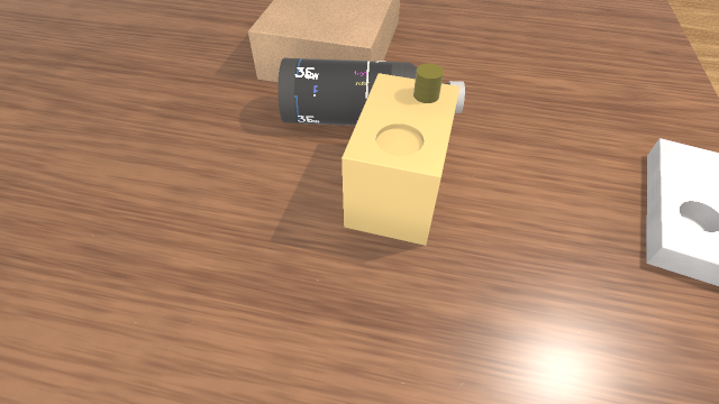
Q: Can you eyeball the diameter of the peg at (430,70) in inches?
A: 0.8 inches
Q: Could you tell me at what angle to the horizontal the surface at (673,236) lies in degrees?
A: 0 deg
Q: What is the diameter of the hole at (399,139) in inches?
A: 1.3 inches
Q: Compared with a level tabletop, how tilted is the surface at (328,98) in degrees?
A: 64 deg
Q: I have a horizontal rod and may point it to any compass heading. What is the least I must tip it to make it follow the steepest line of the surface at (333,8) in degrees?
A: 0 deg
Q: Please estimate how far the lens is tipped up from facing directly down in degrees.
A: 40 deg
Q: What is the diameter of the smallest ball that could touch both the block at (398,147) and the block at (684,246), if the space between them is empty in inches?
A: 6.5 inches
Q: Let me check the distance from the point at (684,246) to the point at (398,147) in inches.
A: 8.7 inches
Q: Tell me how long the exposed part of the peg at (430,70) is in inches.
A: 0.9 inches
